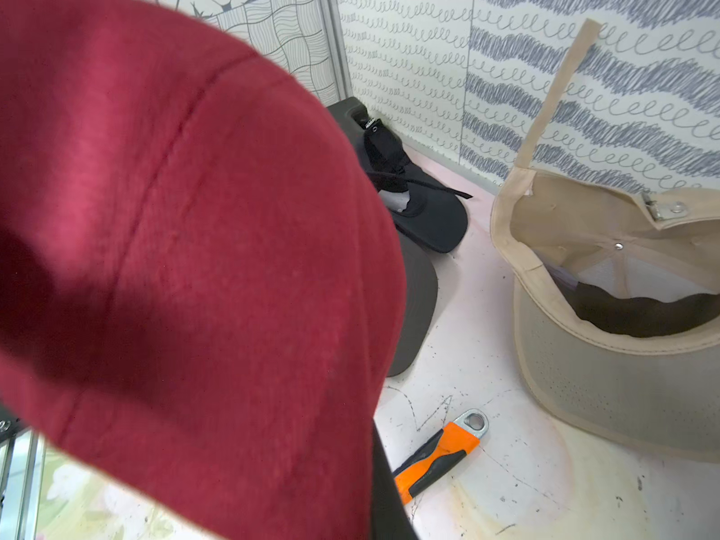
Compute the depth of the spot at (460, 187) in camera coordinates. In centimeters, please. 52.3
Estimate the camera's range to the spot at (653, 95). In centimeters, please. 31.1
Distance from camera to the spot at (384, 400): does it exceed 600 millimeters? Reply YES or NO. NO.
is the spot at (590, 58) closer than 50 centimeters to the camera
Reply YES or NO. YES.
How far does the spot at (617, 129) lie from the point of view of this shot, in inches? 13.8
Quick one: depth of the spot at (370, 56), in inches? 25.7
